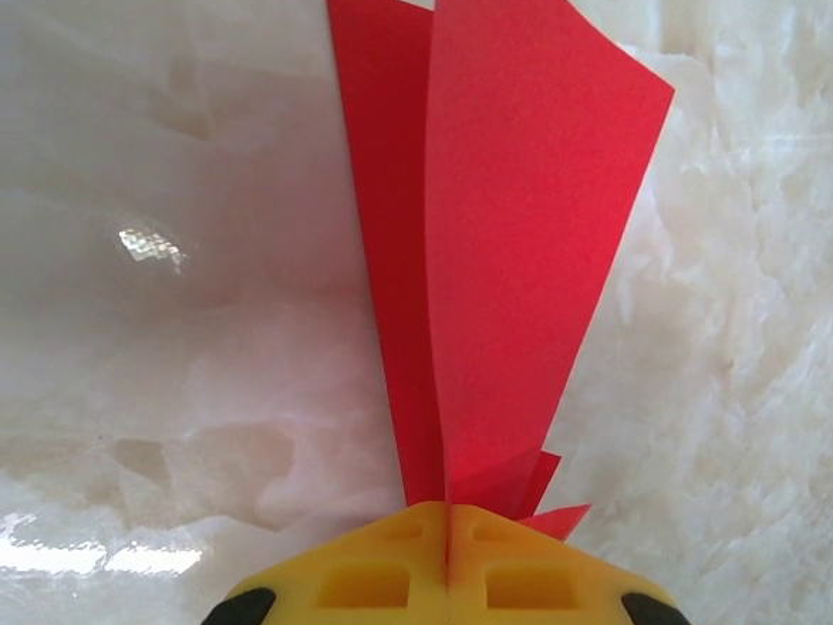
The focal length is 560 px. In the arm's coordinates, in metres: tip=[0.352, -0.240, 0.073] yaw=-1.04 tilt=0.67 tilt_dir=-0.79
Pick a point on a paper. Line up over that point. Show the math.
Paper: pixel (503, 127)
Spot straight below the gripper: (308, 412)
Offset right in the picture ~ 0.053 m
Offset up in the picture ~ 0.067 m
Picture right, in the arm's axes = (cos(yaw), sin(yaw)) = (cos(-1.04), sin(-1.04)) = (0.506, -0.862)
Picture up, in the arm's axes = (-sin(yaw), cos(yaw)) = (0.862, 0.506)
Move = offset right * picture right + offset up * picture up = 0.053 * (0.506, -0.862) + 0.067 * (0.862, 0.506) = (0.085, -0.012) m
Goal = tip + move = (0.352, -0.240) + (0.085, -0.012) = (0.437, -0.252) m
Distance to move = sqrt(0.085**2 + (-0.012)**2) = 0.086 m
Already lined up (within 0.02 m)? 0.086 >= 0.02, so no
